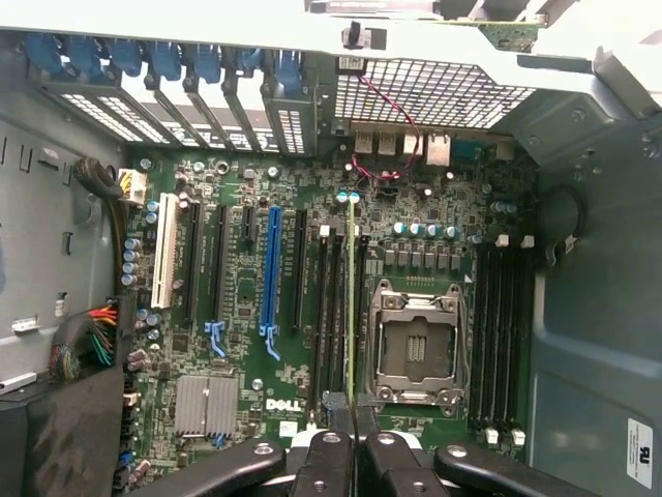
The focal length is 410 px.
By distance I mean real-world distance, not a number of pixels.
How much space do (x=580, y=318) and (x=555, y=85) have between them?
0.519 feet

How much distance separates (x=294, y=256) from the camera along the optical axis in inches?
12.47

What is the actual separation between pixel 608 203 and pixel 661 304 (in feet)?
0.233

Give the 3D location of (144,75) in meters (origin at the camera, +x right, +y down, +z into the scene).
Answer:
(-0.099, -0.095, 0.215)

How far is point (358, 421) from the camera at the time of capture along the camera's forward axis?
13.4cm

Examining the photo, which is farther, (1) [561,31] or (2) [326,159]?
(2) [326,159]

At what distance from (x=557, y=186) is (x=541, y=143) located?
5.4 centimetres

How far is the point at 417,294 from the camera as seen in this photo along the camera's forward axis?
32.1cm

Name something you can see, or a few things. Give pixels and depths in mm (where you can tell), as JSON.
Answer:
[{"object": "ram", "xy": [351, 299]}, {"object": "empty processor socket", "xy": [418, 347], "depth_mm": 319}]

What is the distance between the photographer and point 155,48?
0.200 metres

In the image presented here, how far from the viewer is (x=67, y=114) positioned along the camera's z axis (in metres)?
0.249

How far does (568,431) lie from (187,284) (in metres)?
0.288

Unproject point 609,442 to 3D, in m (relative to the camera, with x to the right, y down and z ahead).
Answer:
(0.162, 0.110, 0.233)

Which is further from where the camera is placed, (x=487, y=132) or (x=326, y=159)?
(x=326, y=159)

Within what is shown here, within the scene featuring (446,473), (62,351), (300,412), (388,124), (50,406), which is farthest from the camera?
(300,412)

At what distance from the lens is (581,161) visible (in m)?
0.258

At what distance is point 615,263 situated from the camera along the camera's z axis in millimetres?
240

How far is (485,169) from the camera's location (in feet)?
1.081
